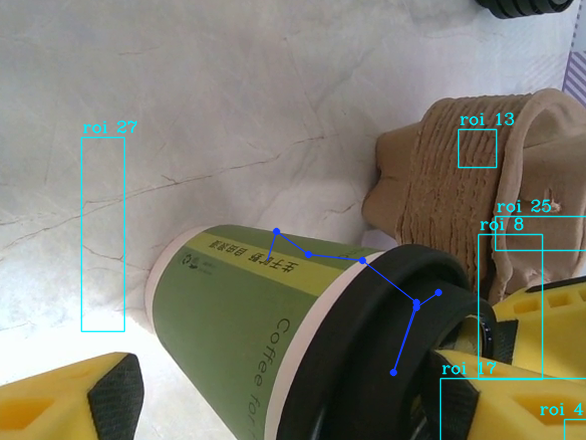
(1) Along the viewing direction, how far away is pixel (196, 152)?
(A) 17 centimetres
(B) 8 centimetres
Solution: (A)
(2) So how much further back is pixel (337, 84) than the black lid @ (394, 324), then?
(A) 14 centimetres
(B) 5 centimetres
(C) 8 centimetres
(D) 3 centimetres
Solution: (A)
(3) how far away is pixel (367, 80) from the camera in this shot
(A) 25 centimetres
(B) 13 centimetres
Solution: (A)
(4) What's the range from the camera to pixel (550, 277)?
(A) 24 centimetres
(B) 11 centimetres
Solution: (A)
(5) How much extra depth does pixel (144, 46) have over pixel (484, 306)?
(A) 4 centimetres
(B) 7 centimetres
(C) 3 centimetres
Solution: (A)
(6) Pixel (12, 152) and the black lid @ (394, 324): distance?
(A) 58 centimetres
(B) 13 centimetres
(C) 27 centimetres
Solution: (B)
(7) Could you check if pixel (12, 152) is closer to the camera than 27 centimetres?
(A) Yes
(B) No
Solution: (A)
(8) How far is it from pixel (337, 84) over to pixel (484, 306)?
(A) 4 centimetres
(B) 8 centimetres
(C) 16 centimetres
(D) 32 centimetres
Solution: (C)
